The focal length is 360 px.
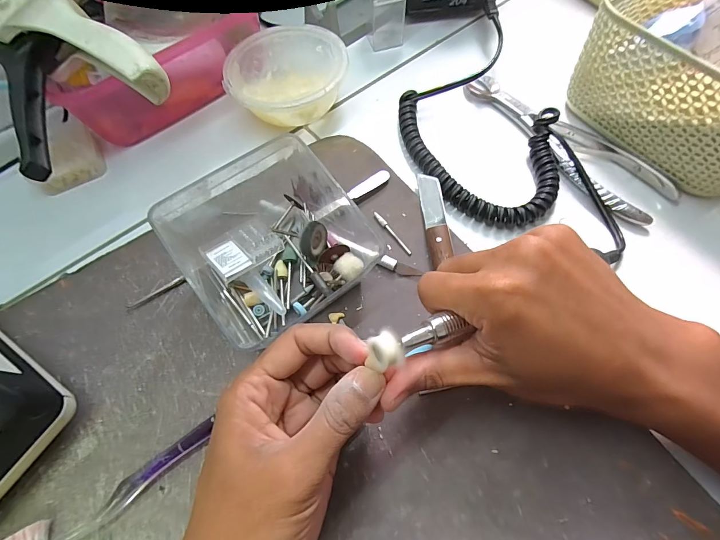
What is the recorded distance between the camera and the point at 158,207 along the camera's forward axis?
18.9cm

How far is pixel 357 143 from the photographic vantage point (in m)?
0.307

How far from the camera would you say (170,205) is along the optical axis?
19.3cm

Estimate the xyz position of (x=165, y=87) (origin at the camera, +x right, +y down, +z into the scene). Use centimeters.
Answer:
(-12.5, -11.7, 23.1)

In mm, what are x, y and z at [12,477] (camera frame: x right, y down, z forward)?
(-182, 109, 187)

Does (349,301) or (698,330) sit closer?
(698,330)

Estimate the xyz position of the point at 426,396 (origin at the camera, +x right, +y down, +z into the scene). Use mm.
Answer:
(40, 77, 219)

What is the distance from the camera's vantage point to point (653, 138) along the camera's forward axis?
26.5 centimetres

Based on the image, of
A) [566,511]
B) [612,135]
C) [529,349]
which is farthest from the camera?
[612,135]

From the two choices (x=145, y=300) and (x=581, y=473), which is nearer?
(x=581, y=473)

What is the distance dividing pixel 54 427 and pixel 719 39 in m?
0.529

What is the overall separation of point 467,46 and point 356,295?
28.8 centimetres

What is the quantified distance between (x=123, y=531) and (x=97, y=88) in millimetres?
309

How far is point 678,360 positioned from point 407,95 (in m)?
0.270

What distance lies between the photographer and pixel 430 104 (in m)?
0.343

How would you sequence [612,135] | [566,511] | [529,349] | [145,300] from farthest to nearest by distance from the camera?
[612,135], [145,300], [566,511], [529,349]

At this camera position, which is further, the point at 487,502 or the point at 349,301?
the point at 349,301

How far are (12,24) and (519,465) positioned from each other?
0.405m

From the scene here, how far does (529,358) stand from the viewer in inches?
6.23

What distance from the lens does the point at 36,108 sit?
0.234 metres

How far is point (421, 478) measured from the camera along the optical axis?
200mm

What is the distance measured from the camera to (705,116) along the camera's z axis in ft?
0.756
